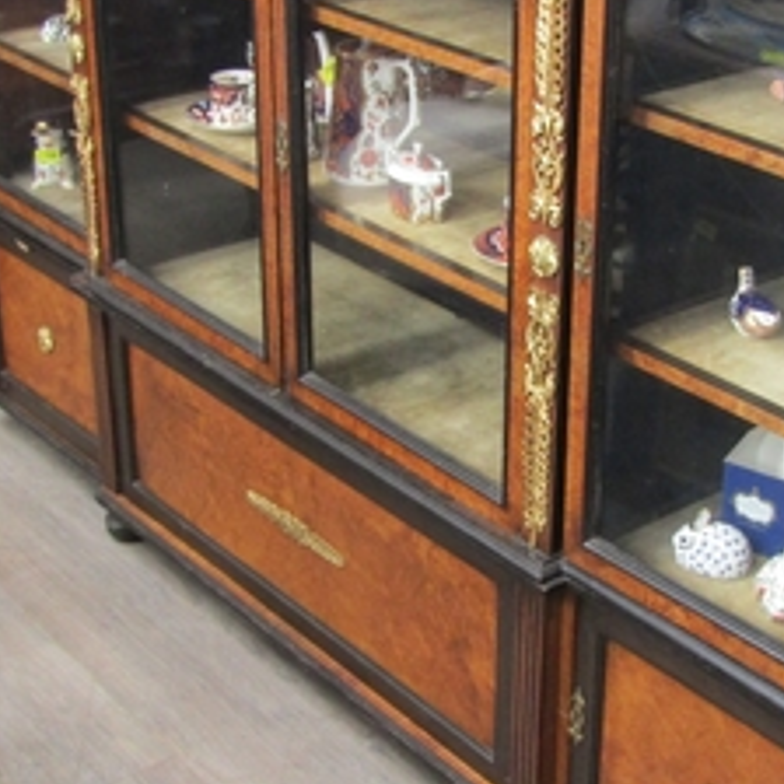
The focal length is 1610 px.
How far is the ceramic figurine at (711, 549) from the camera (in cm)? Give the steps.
Edges: (677, 528), (748, 574)
Actual size ≈ 9.3 cm
Size in the image = √((748 − 677)² + (574 − 528)²) = 85 px
Distance = focal length × actual size ÷ size in the image = 1610 × 9.3 ÷ 85 = 176.2 cm
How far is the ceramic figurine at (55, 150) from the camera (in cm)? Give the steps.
Edges: (48, 120), (48, 188)
Actual size ≈ 11.7 cm
Size in the image = 188 − 120 = 68 px
Distance = focal length × actual size ÷ size in the image = 1610 × 11.7 ÷ 68 = 277.0 cm
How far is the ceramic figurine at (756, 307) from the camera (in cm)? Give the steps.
Edges: (738, 268), (780, 331)
Actual size ≈ 8.1 cm
Size in the image = √((780 − 738)² + (331 − 268)²) = 76 px
Distance = focal length × actual size ÷ size in the image = 1610 × 8.1 ÷ 76 = 171.6 cm
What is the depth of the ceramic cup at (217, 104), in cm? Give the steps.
Edges: (187, 110), (255, 110)
Actual size ≈ 9.8 cm
Size in the image = 255 − 187 = 68 px
Distance = focal length × actual size ÷ size in the image = 1610 × 9.8 ÷ 68 = 232.0 cm
